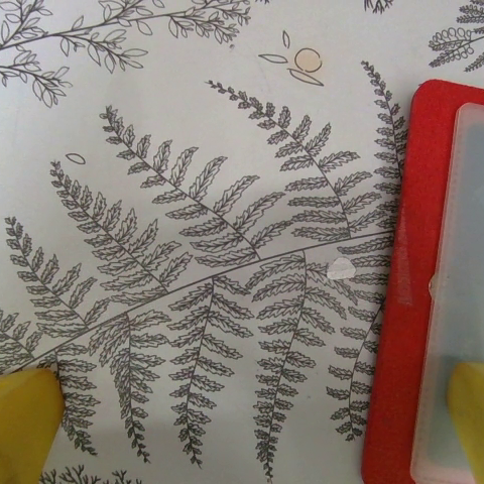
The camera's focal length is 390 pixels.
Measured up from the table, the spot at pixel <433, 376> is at 0 mm.
